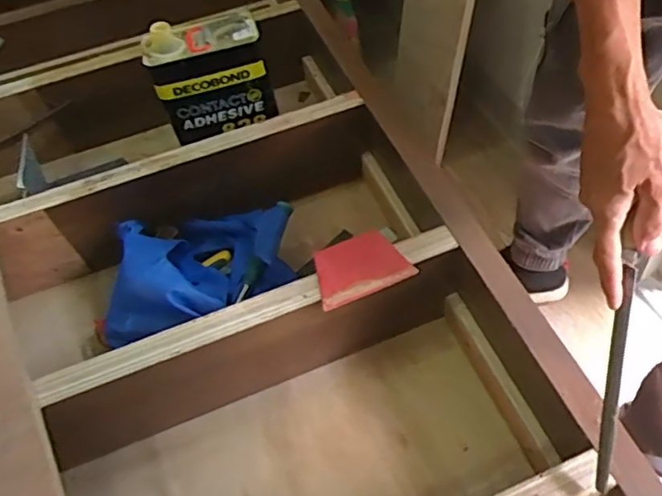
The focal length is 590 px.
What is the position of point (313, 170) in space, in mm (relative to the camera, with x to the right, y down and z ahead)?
(-27, -121, 924)

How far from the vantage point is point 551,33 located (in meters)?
0.61

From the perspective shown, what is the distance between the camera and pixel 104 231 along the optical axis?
852 mm

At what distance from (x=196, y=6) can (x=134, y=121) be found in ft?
0.89

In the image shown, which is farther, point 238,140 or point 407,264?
point 238,140

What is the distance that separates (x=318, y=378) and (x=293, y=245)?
0.747 feet

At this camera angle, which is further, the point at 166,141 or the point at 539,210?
the point at 166,141

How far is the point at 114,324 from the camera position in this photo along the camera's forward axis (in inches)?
30.34

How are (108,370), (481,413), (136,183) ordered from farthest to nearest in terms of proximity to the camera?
(136,183)
(481,413)
(108,370)

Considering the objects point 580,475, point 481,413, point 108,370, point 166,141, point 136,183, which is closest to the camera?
point 580,475

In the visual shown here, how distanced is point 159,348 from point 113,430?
102 mm

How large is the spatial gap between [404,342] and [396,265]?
156mm

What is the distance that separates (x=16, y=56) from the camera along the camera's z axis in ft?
3.35

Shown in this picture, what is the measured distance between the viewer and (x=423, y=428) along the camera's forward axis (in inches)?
28.41

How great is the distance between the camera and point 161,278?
2.559 ft

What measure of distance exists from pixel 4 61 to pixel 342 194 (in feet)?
1.99

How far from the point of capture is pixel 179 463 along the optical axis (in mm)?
734

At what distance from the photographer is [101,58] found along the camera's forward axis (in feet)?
3.39

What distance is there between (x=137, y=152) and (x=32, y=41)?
0.830 ft

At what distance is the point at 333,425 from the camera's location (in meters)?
0.73

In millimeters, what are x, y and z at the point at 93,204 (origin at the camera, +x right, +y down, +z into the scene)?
(-321, -59, 819)

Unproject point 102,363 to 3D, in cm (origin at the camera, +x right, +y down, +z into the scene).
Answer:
(-24.4, 12.4, 64.7)

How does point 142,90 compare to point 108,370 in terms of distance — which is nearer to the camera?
point 108,370
